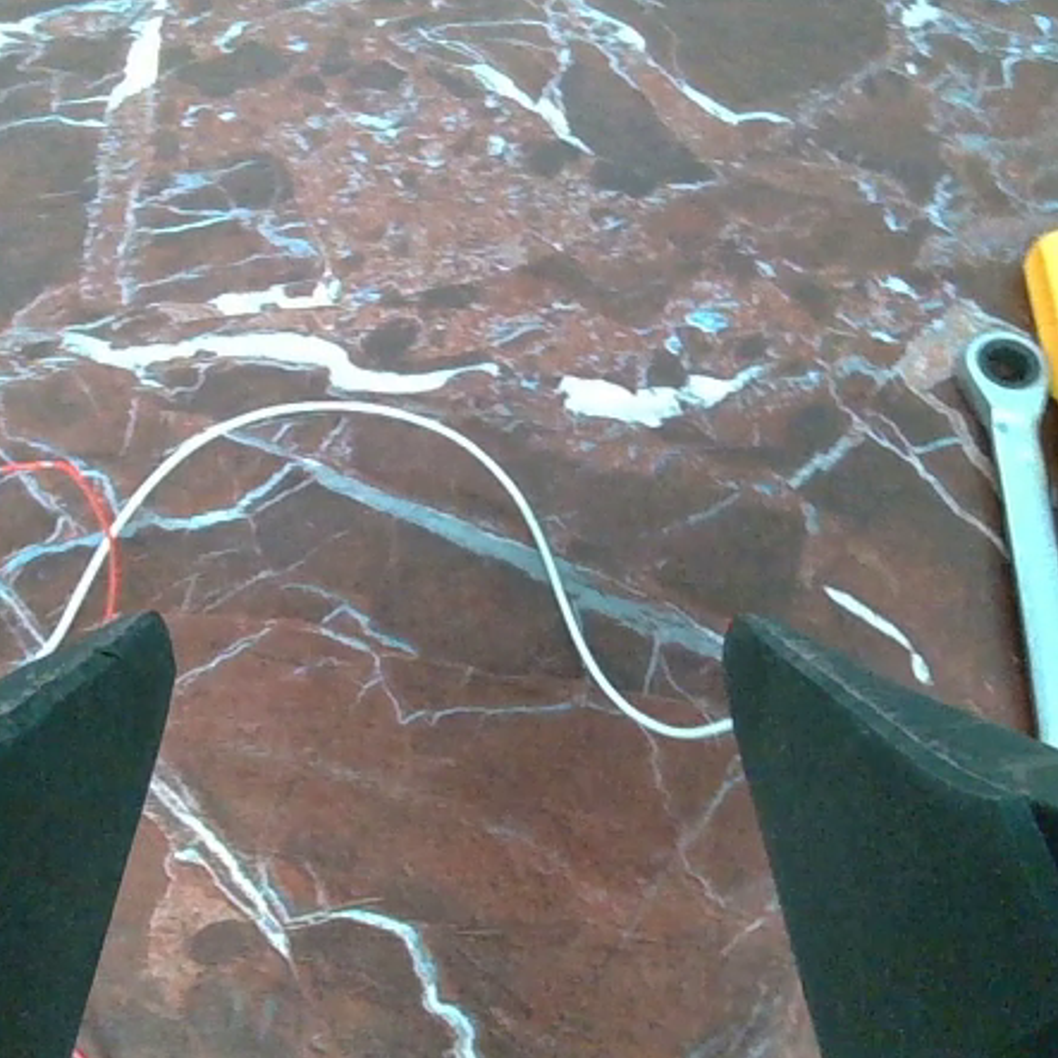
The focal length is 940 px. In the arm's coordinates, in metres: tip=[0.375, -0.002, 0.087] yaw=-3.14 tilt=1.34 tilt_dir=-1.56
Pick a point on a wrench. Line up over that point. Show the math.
Wrench: at (1001, 376)
Going straight down, the gripper lands at: (439, 747)
Gap right in the picture ≈ 0.149 m
Gap up in the picture ≈ 0.096 m
Picture right, in the arm's axes = (cos(yaw), sin(yaw)) = (cos(-3.14), sin(-3.14)) = (-1.000, -0.002)
Picture up, in the arm's axes = (-sin(yaw), cos(yaw)) = (0.002, -1.000)
Move = gap right × picture right + gap up × picture up = 0.149 × (-1.000, -0.002) + 0.096 × (0.002, -1.000) = (-0.149, -0.096) m
Goal = tip + move = (0.375, -0.002) + (-0.149, -0.096) = (0.226, -0.098) m
Length of the move = √((-0.149)² + (-0.096)²) = 0.177 m
Lined up already (within 0.02 m)? 0.177 ≥ 0.02, so no
